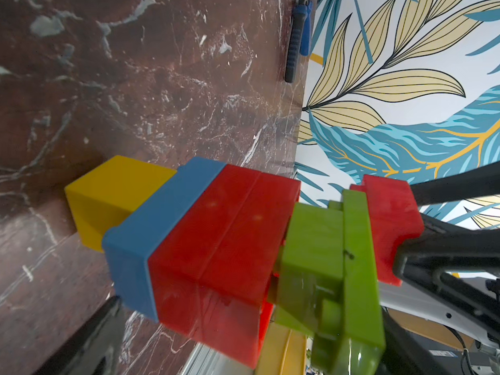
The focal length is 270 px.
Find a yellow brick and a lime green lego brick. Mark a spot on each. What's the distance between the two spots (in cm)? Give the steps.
Yellow brick: pixel (118, 186), depth ≈ 12.1 cm
Lime green lego brick: pixel (311, 259), depth ≈ 8.5 cm
Difference in the image plane ≈ 7.8 cm
Depth difference = 12.1 - 8.5 = 3.6 cm
Straight-line distance = √(difference in the image plane² + depth difference²) = √(7.8² + 3.6²) = 8.6 cm
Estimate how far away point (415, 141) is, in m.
0.65
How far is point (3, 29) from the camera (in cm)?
9.3
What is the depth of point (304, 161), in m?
0.78
